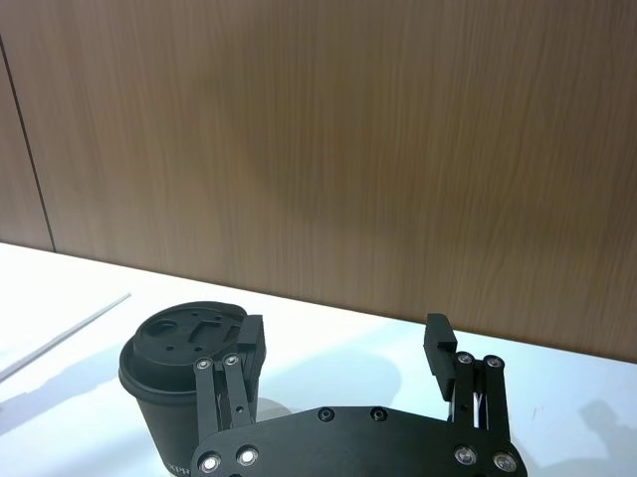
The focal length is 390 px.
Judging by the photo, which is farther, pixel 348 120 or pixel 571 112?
pixel 348 120

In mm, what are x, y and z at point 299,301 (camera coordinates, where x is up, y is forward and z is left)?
(-79, 492, 26)

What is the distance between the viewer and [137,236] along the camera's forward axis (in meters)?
0.55

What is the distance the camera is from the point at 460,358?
14.8 centimetres

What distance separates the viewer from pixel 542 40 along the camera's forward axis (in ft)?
1.04

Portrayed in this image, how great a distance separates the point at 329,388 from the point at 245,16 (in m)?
0.37

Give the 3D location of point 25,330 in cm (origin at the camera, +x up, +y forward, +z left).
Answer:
(-10.2, 42.8, 32.6)

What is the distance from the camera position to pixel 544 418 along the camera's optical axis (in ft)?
1.06

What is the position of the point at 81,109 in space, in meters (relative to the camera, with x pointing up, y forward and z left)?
(0.167, 0.502, 0.310)

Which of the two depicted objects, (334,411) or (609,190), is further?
(609,190)

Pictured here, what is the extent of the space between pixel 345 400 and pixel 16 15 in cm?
59.7

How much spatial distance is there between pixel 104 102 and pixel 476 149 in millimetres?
443

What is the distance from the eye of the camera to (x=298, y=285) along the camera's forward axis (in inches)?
19.24

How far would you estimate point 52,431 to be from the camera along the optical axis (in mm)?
305

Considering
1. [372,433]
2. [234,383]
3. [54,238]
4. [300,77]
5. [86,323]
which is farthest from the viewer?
[54,238]

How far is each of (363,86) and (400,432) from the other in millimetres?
335

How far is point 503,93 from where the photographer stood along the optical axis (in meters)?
0.34

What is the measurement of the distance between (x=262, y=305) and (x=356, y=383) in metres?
0.17

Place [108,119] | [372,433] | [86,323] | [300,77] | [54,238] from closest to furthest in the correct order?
[372,433]
[300,77]
[86,323]
[108,119]
[54,238]

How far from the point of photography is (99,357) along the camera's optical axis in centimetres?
38.9

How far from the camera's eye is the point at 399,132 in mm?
382

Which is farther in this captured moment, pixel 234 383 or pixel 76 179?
pixel 76 179

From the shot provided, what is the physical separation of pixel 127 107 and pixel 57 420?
0.35 meters
